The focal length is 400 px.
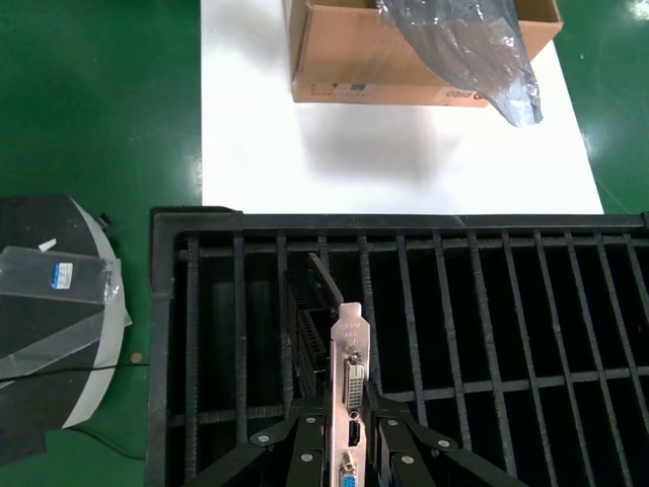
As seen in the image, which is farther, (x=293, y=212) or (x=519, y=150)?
(x=519, y=150)

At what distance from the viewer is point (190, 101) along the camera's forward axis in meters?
1.276

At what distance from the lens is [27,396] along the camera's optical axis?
2.609 feet

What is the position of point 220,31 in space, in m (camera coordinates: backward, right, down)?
(-0.571, -0.154, -0.310)

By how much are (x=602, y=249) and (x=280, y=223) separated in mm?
359

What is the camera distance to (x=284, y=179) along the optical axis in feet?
1.715

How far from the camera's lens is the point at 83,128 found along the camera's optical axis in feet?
3.865

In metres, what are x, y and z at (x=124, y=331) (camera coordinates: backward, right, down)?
(-1.024, -0.525, 0.221)

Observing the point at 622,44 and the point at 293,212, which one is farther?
the point at 622,44

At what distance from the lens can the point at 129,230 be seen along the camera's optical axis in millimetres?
1124

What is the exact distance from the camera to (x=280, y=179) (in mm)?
522

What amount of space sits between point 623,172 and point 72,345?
189.8 centimetres

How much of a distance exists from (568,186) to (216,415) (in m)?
0.587

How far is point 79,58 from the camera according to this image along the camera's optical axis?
4.050ft

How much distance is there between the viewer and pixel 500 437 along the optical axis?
0.358 metres

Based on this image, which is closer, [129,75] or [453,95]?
[453,95]

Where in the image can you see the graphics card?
(350, 380)

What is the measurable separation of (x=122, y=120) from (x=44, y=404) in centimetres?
82.0
